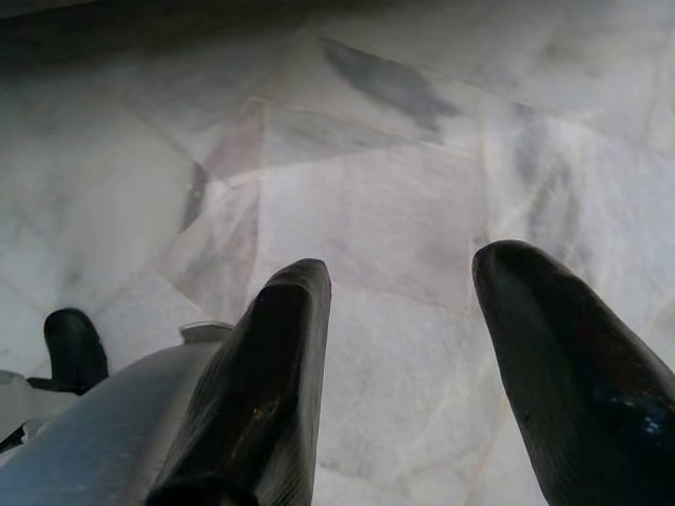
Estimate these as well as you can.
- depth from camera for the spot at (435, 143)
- It's about 25.2 inches away.
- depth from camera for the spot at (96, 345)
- It's about 24.5 inches away.
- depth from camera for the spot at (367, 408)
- It's about 25.1 inches away.
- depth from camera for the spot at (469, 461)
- It's about 25.3 inches away.
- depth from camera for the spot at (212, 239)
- It's about 25.0 inches away.
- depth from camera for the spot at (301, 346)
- It's about 2.4 inches away.
